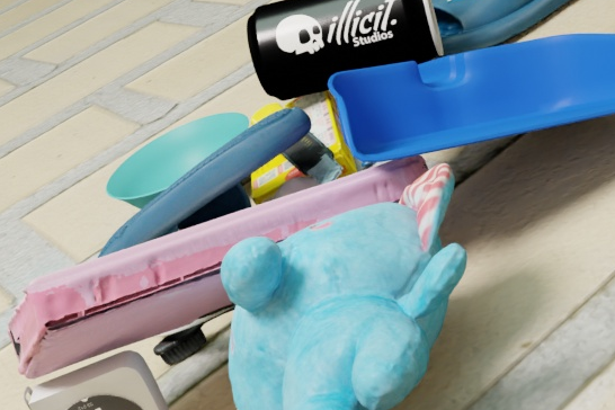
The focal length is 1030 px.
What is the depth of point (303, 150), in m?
0.741
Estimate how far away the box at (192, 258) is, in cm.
56.9
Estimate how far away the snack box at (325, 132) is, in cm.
81.3
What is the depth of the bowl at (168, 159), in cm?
82.3
